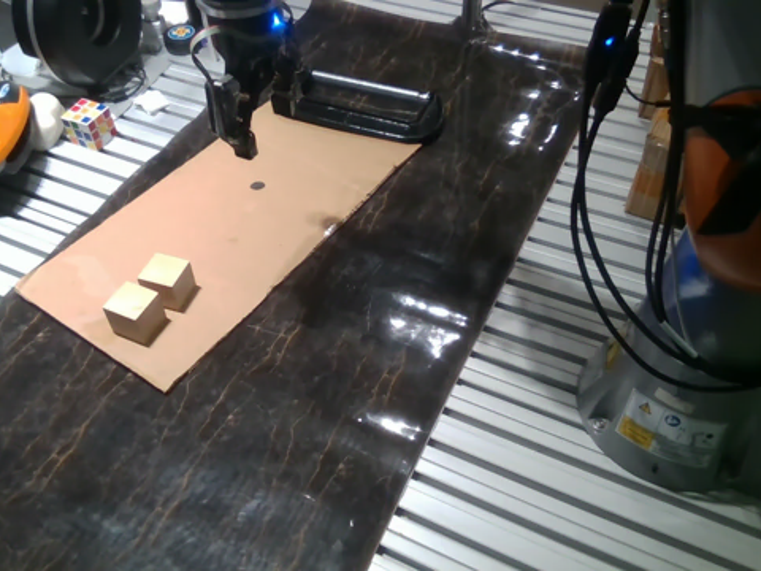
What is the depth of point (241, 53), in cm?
72.3
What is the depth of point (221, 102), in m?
0.734
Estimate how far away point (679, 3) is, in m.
0.484
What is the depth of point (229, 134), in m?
0.757
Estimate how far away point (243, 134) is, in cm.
77.7
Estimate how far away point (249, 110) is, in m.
0.765
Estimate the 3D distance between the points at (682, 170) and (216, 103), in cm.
45.0
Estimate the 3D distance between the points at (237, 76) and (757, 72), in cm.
47.7
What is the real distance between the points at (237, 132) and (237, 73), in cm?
6.0
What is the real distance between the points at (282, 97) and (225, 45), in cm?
13.5
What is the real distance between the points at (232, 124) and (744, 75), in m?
0.476
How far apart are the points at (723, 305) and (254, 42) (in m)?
0.484
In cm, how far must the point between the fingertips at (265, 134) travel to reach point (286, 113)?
4.2
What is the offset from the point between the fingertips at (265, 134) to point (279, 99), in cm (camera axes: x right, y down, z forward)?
1.5, -4.3, 1.0
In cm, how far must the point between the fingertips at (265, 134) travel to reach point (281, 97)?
4.8
